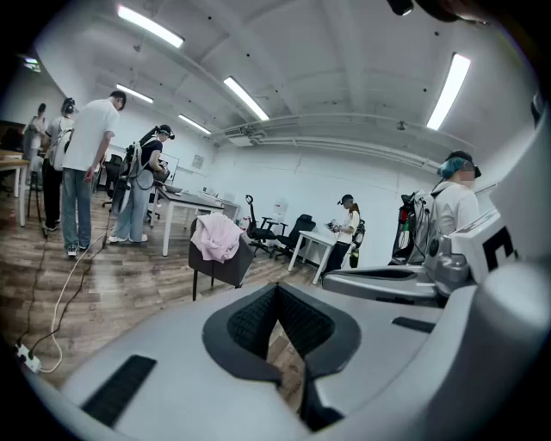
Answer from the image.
> Which of these is closer to the viewer: the spot at 227,250 or the spot at 368,206?
spot at 227,250
